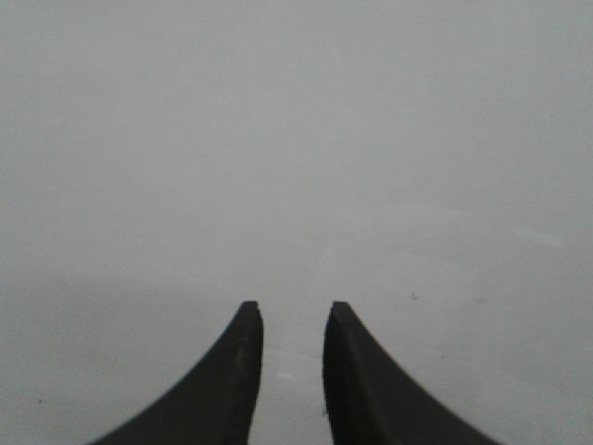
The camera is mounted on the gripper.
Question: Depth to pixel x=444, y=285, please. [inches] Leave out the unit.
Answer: 7.9

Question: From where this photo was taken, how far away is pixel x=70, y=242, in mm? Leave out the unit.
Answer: 200

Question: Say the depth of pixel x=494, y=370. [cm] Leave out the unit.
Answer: 21.0

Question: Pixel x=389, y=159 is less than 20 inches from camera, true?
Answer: yep

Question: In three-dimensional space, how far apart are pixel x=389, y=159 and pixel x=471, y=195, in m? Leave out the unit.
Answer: 0.039

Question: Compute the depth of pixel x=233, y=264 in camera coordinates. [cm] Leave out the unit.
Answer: 20.2

